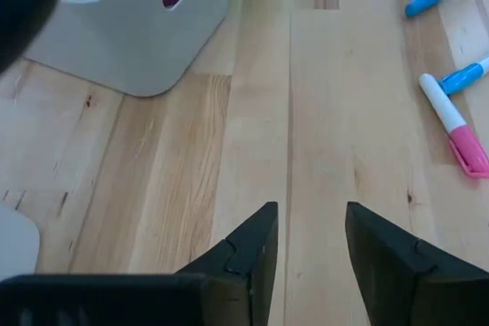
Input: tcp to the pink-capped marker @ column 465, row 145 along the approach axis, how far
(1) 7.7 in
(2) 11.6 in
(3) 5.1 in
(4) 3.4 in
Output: 4
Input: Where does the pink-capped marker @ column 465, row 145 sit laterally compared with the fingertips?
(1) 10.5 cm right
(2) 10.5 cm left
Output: 1
